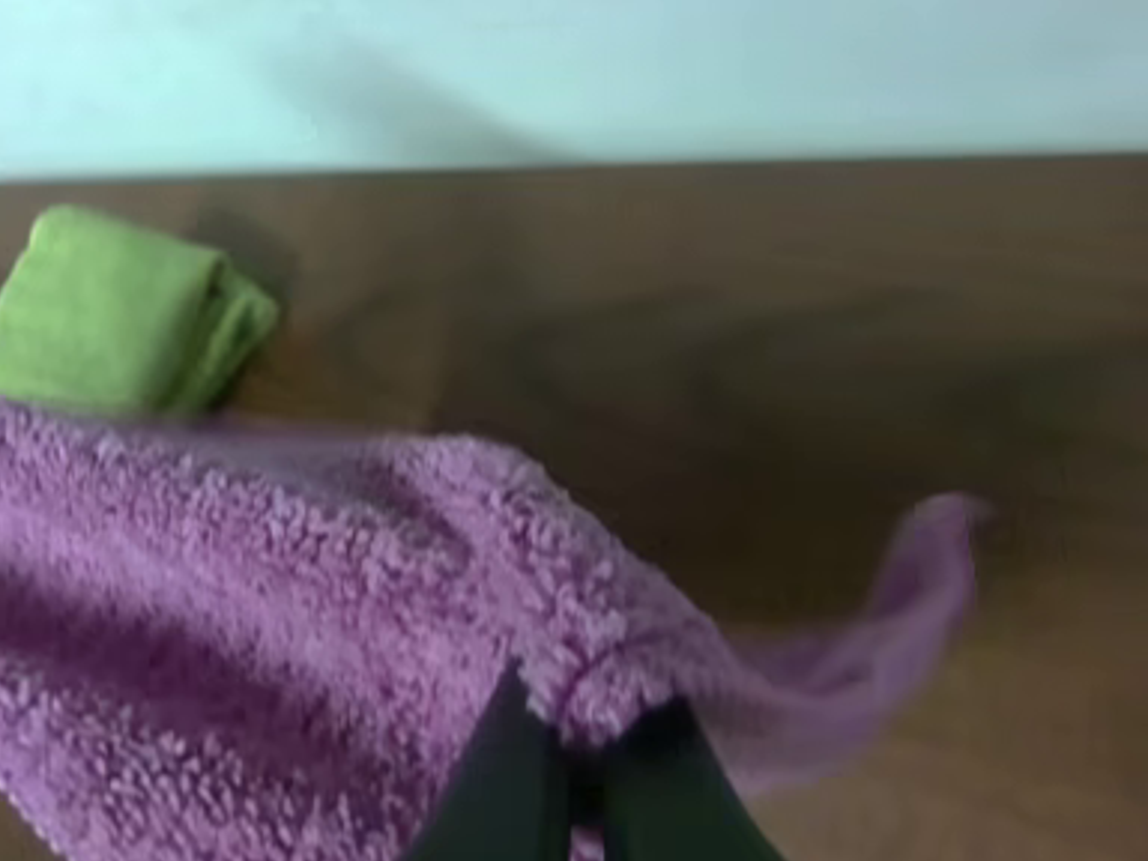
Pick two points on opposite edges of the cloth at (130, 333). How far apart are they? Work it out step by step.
Physical size ≈ 13.7 cm
Endpoints: (2, 290), (237, 369)
Apparent size = sqrt((237 - 2)^2 + (369 - 290)^2) = 248 px
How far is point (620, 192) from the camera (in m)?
0.458
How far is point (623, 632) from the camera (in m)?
0.082
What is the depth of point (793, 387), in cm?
36.8
